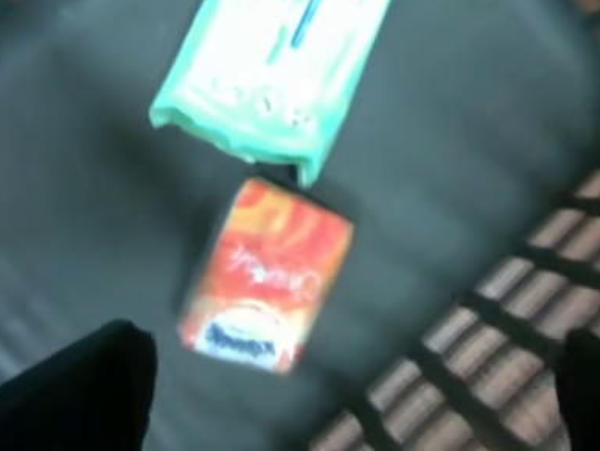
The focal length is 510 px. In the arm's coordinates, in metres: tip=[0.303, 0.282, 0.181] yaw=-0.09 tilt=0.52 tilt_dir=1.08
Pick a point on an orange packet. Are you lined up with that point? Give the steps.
Orange packet: at (282, 246)
Going straight down, the gripper lands at: (281, 248)
Gap right in the image ≈ 0.000 m
Gap up in the image ≈ 0.001 m
Image right, in the arm's axes = (cos(yaw), sin(yaw)) = (cos(-0.09), sin(-0.09)) = (0.996, -0.090)
Image up, in the arm's axes = (-sin(yaw), cos(yaw)) = (0.090, 0.996)
Move = gap right × image right + gap up × image up = 0.000 × (0.996, -0.090) + 0.001 × (0.090, 0.996) = (0.000, 0.001) m
New position = tip + move = (0.303, 0.282) + (0.000, 0.001) = (0.303, 0.283) m
Length of the move = √(0.000² + 0.001²) = 0.001 m
Lined up (within 0.02 m)? 0.001 < 0.02, so yes
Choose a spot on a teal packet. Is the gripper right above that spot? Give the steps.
Teal packet: at (261, 80)
Going straight down, the gripper lands at: (281, 248)
Gap right in the image ≈ -0.011 m
Gap up in the image ≈ 0.078 m
Image right, in the arm's axes = (cos(yaw), sin(yaw)) = (cos(-0.09), sin(-0.09)) = (0.996, -0.090)
Image up, in the arm's axes = (-sin(yaw), cos(yaw)) = (0.090, 0.996)
Move = gap right × image right + gap up × image up = -0.011 × (0.996, -0.090) + 0.078 × (0.090, 0.996) = (-0.004, 0.079) m
New position = tip + move = (0.303, 0.282) + (-0.004, 0.079) = (0.299, 0.361) m
Length of the move = √((-0.004)² + 0.079²) = 0.079 m
Lined up (within 0.02 m)? 0.079 ≥ 0.02, so no
